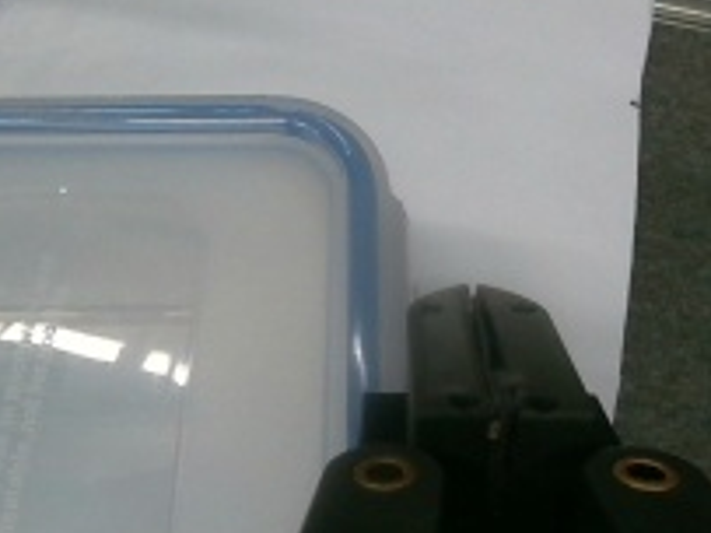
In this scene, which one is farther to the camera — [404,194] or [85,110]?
[404,194]

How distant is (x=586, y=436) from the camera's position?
77 millimetres

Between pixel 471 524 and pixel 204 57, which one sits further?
pixel 204 57

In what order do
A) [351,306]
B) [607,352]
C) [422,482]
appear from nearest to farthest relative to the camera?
[422,482] → [351,306] → [607,352]

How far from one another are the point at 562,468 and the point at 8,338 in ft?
0.268

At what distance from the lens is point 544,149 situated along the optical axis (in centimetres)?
21.9

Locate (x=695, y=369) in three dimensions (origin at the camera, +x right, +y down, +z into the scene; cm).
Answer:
(39.4, 12.0, 85.6)

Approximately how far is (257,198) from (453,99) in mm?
116

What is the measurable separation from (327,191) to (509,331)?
0.046 meters

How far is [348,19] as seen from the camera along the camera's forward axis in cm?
24.6

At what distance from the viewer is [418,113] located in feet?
0.740

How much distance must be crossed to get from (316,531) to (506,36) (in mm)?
208

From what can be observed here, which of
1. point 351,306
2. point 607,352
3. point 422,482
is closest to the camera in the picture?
point 422,482

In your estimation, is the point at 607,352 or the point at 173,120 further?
the point at 607,352

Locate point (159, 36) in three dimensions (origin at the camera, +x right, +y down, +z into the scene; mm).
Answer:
(-60, -70, 242)

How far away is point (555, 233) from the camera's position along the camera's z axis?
204mm

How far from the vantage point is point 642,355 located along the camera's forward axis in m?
0.866

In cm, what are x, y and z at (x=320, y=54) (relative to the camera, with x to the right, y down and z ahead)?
(-1.0, -6.4, 23.9)

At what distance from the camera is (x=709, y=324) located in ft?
2.905

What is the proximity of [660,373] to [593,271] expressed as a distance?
28.69 inches

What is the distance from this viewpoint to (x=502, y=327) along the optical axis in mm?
97

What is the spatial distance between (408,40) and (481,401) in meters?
0.181

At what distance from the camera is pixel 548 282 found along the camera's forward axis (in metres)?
0.196
